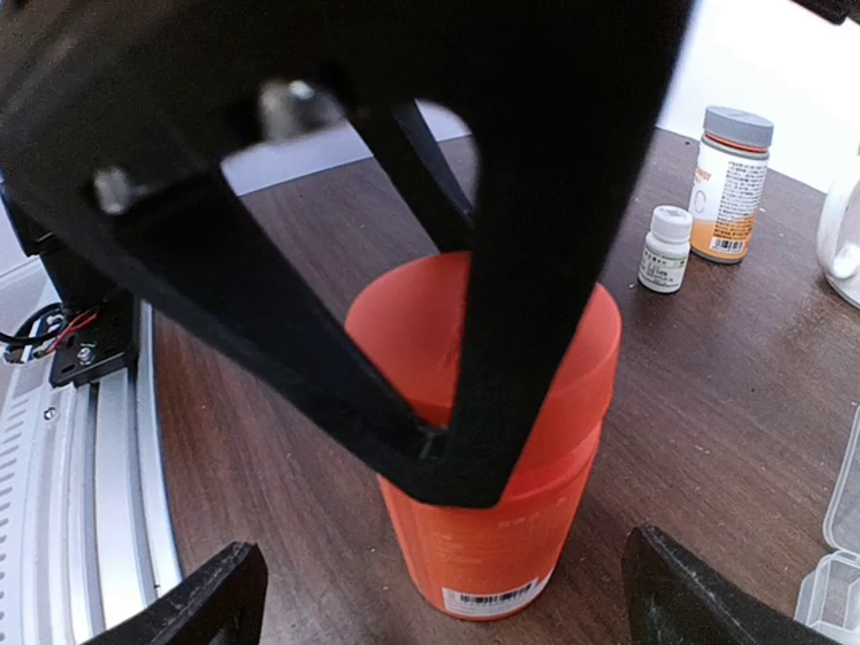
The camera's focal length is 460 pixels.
### Which direction, right or left, would the orange bottle @ (481, 563) need to go to end up on the other side of the cap @ (745, 128) as seen by the camera?
(a) right
(b) left
a

### Suppose we store range-from-camera for the cap @ (745, 128) and the orange bottle @ (481, 563). Which gets the minimum of the two ranges, the orange bottle @ (481, 563) or the cap @ (745, 128)?
(a) the orange bottle
(b) the cap
a

### Would the cap @ (745, 128) need a longer hook than the orange bottle @ (481, 563) to pull it in to the camera?
(a) yes
(b) no
a

### Scanning this photo from bottom to top, which do you reach first, the orange bottle @ (481, 563) or the cap @ (745, 128)?
(a) the cap
(b) the orange bottle
b

### If the photo were read like a map with north at the top, which of the cap @ (745, 128) or the orange bottle @ (481, 563) would be further north?
(a) the cap
(b) the orange bottle
a

### To set a cup at the far left of the pair in the image, next to which object should it go, the cap @ (745, 128) or the orange bottle @ (481, 563)?
(a) the orange bottle
(b) the cap
a

